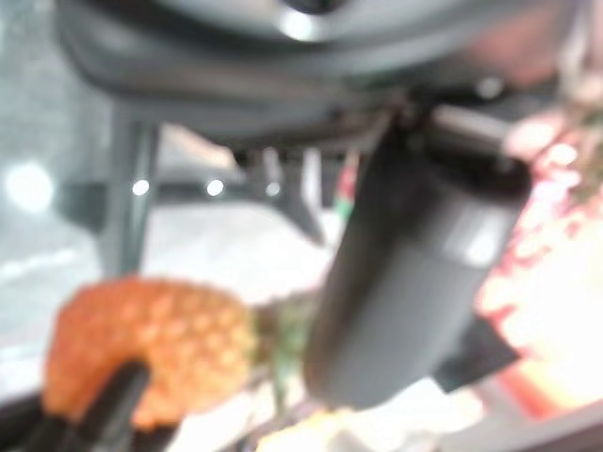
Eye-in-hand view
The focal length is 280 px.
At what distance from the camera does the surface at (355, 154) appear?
Maybe 9.0 cm.
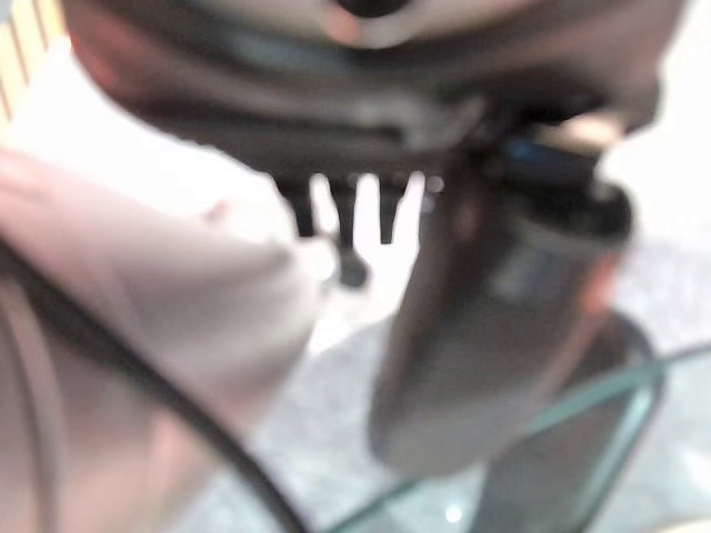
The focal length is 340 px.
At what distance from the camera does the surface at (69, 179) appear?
Maybe 7.7 cm.
